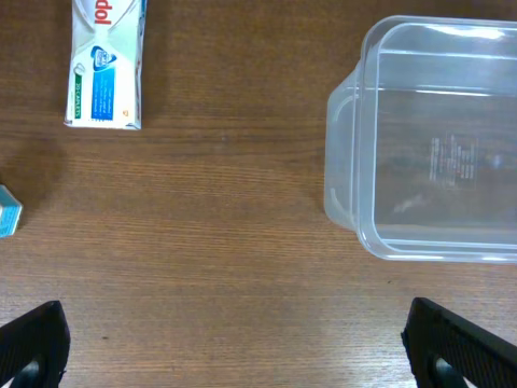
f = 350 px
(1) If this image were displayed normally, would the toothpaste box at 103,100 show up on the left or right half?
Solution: Left
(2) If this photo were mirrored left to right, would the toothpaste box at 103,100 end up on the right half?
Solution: Yes
